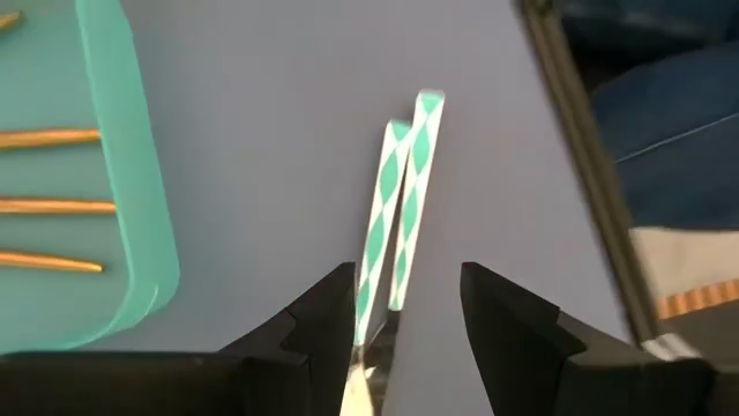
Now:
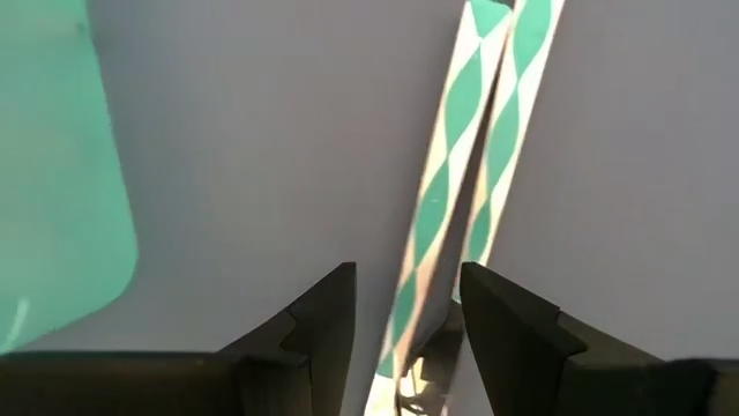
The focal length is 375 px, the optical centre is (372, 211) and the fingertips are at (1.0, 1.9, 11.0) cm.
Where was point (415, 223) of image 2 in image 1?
[366, 249]
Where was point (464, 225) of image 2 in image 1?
[393, 259]
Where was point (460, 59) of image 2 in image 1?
[386, 153]
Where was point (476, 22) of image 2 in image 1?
[394, 132]
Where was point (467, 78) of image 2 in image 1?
[390, 164]
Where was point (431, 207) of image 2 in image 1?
[374, 241]
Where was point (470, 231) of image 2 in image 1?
[396, 264]
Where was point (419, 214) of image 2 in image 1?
[368, 244]
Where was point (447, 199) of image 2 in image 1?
[383, 238]
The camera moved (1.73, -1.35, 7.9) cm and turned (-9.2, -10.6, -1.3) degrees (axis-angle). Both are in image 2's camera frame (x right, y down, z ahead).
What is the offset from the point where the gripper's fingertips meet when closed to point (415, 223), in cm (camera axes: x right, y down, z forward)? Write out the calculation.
In image 1: (366, 249)
Lens distortion: small
With the camera's turn undone = (366, 249) rotated by (9.2, 10.6, 1.3) degrees = (436, 189)
Shift in y = 189 - 223 = -34 px
Pixels from centre = 189 - 211 = -22 px
Depth = (focal length × move down - pixels from centre × move ahead) / shift = (375 × (-1.35) - (-22) × 7.9) / (-34) = (-506.25 - (-173.8)) / (-34) = -332.45 / (-34) = 9.8 cm
Right of the camera = (x - centre x) × depth / focal length = (415 - 372) × 9.8 / 375 = 1.1 cm
Down from the camera = (y - centre y) × depth / focal length = (223 - 211) × 9.8 / 375 = 0.3 cm
Offset = (right, down, depth) - fingertips = (1.1, 0.3, 9.8) - (1.0, 1.9, 11.0) = (0.1, -1.6, -1.2) cm
Is that point where the fingertips would close? no
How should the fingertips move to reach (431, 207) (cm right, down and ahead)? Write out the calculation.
In image 1: (374, 241)
Lens distortion: small
With the camera's turn undone = (374, 241) rotated by (9.2, 10.6, 1.3) degrees = (444, 181)
Shift in y = 181 - 207 = -26 px
Pixels from centre = 181 - 211 = -30 px
Depth = (focal length × move down - pixels from centre × move ahead) / shift = (375 × (-1.35) - (-30) × 7.9) / (-26) = (-506.25 - (-237)) / (-26) = -269.25 / (-26) = 10.4 cm
Right of the camera = (x - centre x) × depth / focal length = (431 - 372) × 10.4 / 375 = 1.6 cm
Down from the camera = (y - centre y) × depth / focal length = (207 - 211) × 10.4 / 375 = -0.1 cm
Offset = (right, down, depth) - fingertips = (1.6, -0.1, 10.4) - (1.0, 1.9, 11.0) = (0.6, -2.0, -0.6) cm
Is that point where the fingertips would close? no
